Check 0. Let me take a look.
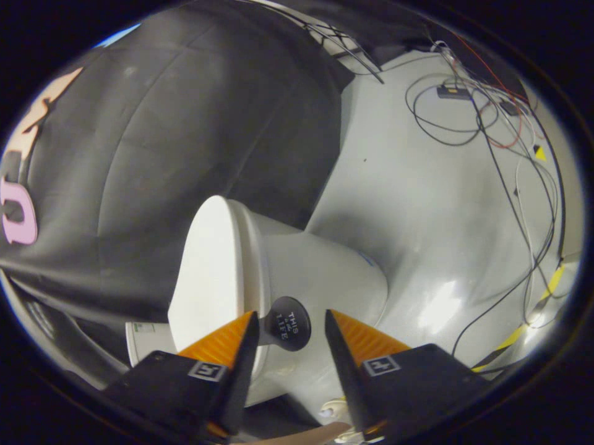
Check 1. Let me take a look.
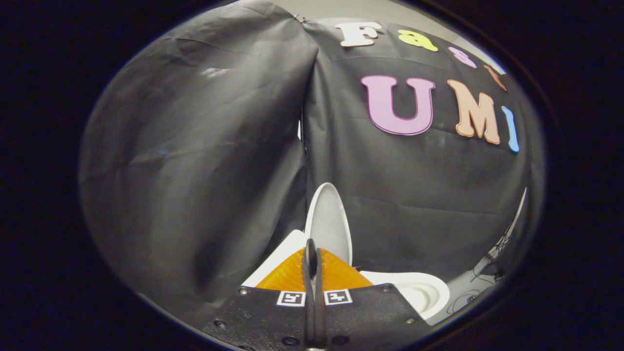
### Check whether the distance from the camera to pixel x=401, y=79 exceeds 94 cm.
no

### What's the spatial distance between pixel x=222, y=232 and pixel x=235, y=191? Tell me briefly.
The distance is about 13.2 cm.

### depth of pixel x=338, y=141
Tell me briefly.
Estimated at 60.2 cm.

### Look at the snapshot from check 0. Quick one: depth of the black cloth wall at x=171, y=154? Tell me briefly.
Estimated at 32.8 cm.

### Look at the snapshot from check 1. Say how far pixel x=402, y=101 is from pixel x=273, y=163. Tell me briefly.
That's roughly 57.6 cm.

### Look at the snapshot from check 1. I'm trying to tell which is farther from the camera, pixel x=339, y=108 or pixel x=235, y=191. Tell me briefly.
Pixel x=339, y=108, I'd say.

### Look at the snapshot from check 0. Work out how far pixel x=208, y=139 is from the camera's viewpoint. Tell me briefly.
That's 34.8 cm.

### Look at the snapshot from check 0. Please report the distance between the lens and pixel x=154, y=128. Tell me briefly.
Its depth is about 28.1 cm.

